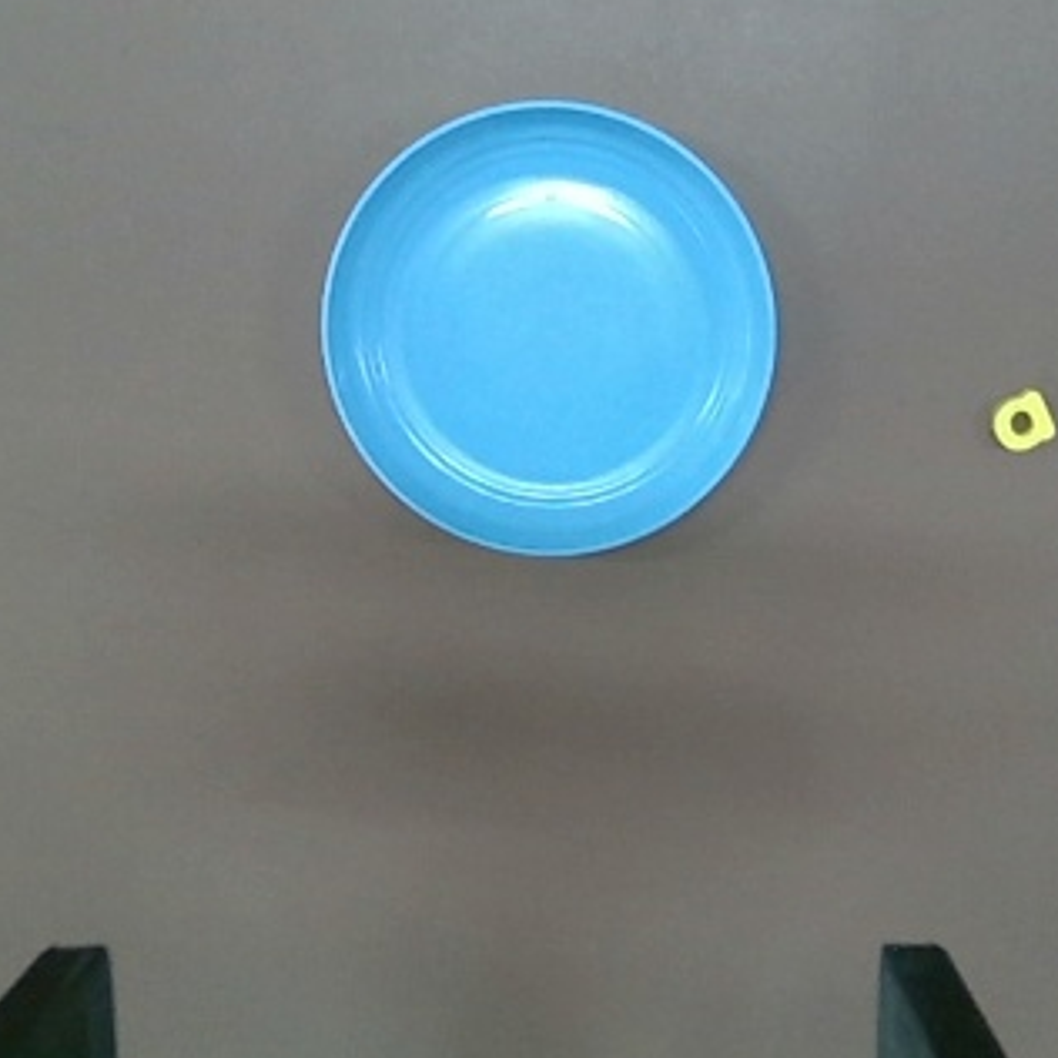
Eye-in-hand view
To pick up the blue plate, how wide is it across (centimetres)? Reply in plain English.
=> roughly 19.7 centimetres
